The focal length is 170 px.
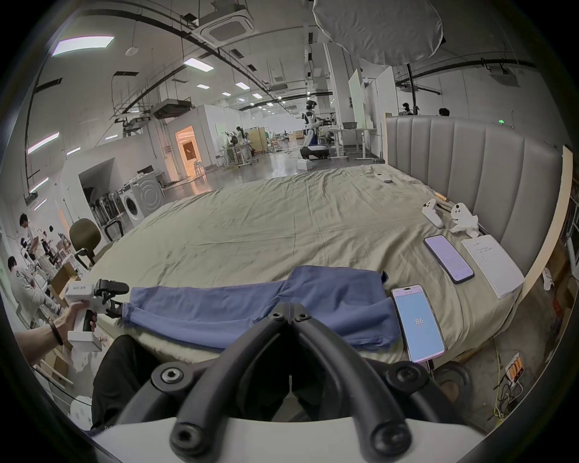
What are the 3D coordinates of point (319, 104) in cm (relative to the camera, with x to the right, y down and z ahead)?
(123.4, -527.1, 577.3)

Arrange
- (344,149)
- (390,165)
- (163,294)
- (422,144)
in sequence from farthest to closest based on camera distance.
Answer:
(344,149) → (390,165) → (422,144) → (163,294)

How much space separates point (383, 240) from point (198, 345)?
501 mm

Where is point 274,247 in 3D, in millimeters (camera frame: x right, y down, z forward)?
(-43, 45, 484)

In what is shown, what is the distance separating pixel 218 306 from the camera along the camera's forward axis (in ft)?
1.074

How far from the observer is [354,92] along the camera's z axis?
3.062 metres

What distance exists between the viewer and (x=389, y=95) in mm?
1840

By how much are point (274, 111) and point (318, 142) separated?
363.8 cm

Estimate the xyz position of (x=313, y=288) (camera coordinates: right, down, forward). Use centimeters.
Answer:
(4.4, 10.3, 30.1)

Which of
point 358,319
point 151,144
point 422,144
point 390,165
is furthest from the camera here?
point 151,144

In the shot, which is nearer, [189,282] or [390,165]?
[189,282]

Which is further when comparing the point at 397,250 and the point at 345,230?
the point at 345,230

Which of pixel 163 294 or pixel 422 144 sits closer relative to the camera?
pixel 163 294

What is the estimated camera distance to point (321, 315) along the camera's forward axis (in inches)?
10.04

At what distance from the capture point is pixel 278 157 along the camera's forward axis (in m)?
5.443

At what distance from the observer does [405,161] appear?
2.622 feet

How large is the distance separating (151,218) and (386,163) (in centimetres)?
181.0

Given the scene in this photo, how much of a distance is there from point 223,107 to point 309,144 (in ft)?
17.639

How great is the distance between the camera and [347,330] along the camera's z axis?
22.1 cm

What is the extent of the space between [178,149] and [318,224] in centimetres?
818.2

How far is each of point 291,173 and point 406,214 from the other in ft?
10.129

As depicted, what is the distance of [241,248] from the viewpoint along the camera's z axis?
502 millimetres

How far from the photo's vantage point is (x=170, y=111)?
4594 mm
